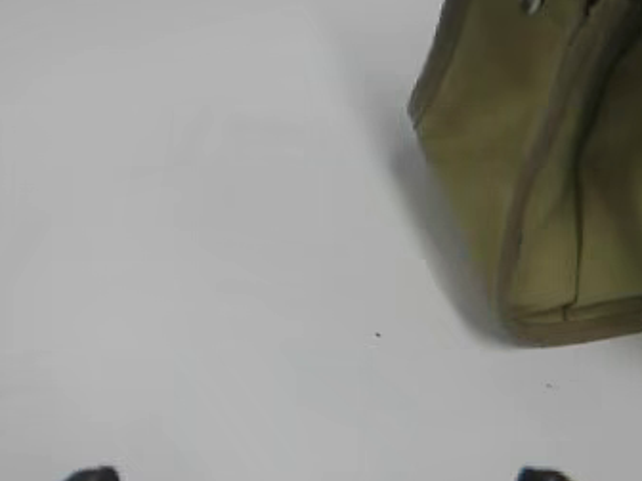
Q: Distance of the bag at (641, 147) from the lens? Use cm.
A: 35.9
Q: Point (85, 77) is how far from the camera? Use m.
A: 0.548
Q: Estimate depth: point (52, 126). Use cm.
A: 51.5
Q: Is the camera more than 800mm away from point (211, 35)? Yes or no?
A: No.
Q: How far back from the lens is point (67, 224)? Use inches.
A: 18.3
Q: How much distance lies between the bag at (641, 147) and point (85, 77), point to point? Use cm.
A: 32.4
